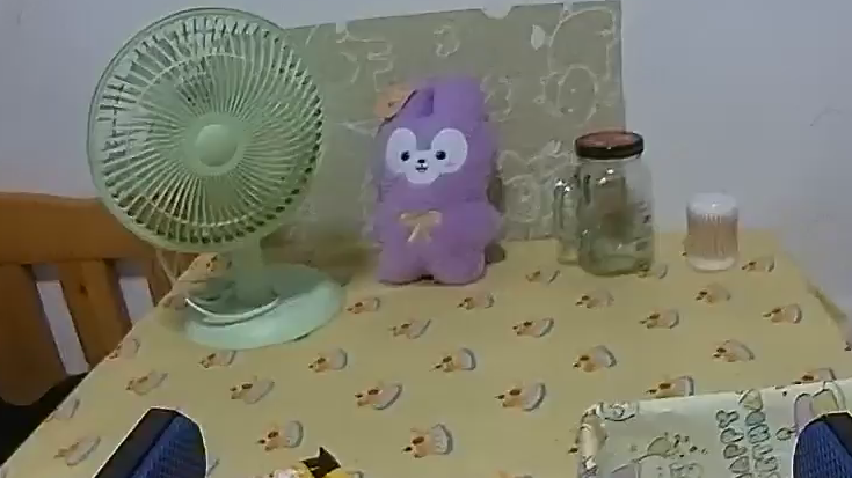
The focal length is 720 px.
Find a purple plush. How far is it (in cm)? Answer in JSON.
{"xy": [435, 152], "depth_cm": 75.2}
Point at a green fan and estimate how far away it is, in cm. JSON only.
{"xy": [203, 110], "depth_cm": 54.8}
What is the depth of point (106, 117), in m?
0.521
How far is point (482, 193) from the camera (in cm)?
76.5
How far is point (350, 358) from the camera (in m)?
0.626
